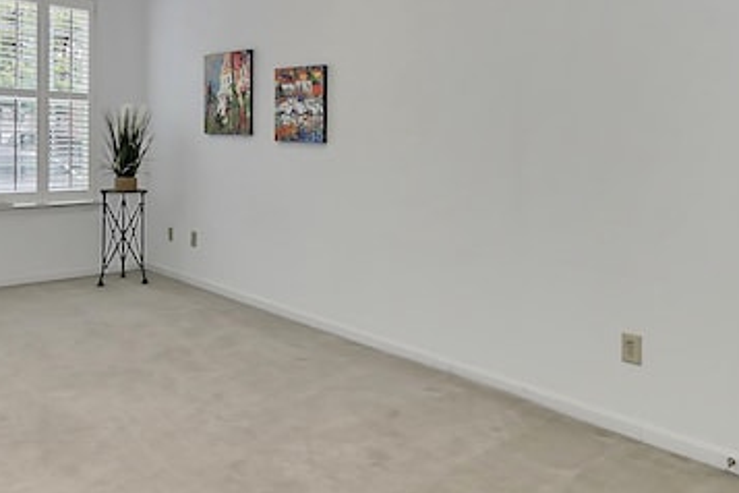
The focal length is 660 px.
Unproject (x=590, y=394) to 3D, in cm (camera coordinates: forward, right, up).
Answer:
(295, 94, -62)

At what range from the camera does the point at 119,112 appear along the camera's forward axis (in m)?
5.43

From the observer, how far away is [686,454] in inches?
105

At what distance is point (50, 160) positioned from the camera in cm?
519

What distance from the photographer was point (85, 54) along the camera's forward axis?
17.2 feet

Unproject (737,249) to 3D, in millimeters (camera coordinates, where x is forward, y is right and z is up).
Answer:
(2475, 1330, -2)

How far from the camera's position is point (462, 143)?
327cm

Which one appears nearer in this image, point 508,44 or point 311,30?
point 508,44

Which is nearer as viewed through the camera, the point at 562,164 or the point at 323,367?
the point at 562,164

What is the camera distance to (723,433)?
8.48 feet

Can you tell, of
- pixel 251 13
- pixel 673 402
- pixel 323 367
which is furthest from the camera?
pixel 251 13

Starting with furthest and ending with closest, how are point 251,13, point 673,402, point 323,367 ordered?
point 251,13 > point 323,367 > point 673,402

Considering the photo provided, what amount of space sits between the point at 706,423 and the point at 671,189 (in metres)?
0.88

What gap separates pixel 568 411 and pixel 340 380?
105cm

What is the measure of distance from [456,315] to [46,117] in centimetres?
371

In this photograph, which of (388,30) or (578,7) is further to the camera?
(388,30)

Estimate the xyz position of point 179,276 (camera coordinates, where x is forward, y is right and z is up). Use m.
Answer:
(5.40, -1.56, -0.23)

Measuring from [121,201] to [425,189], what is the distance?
325cm

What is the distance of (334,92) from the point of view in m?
3.92

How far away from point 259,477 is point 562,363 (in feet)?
4.64

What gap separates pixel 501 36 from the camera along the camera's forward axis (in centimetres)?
304

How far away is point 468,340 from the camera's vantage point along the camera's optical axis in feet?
11.1

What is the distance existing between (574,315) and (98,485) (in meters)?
1.98
